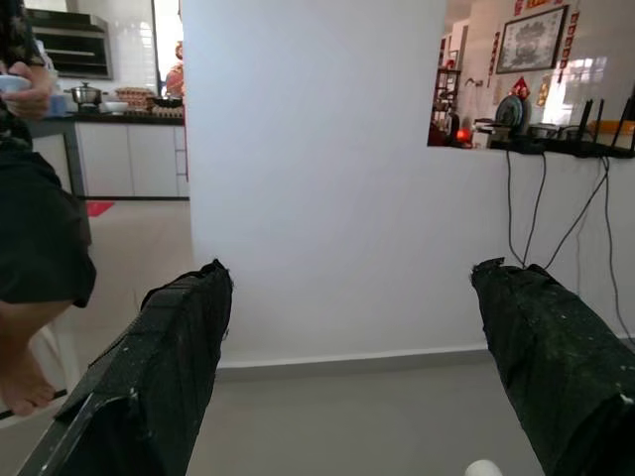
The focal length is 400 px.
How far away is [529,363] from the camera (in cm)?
7.6

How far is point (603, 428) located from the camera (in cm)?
6.2

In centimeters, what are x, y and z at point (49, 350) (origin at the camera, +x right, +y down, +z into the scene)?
(-69.6, 30.1, 103.6)

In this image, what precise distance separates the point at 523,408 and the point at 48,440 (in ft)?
0.27

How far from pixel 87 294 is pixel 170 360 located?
3.147 feet

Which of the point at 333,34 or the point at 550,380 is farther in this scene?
the point at 333,34

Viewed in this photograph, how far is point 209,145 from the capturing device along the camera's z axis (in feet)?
3.52

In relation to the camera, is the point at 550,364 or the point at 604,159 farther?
the point at 604,159

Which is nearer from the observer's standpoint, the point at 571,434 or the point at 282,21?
the point at 571,434

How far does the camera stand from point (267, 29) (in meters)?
1.00

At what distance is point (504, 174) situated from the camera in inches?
48.64

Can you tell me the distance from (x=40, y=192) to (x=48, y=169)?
0.07 meters

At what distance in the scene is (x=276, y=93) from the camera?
105.0cm

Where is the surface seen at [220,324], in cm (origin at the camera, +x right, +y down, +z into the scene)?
(-2.3, 2.1, 9.5)

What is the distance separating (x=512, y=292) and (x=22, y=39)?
121.9 cm

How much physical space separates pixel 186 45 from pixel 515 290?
108.0 centimetres

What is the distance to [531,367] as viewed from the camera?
75 millimetres

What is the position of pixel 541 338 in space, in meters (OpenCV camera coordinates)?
(0.040, 0.019, 0.073)

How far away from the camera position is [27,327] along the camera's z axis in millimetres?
886

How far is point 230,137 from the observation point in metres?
1.07
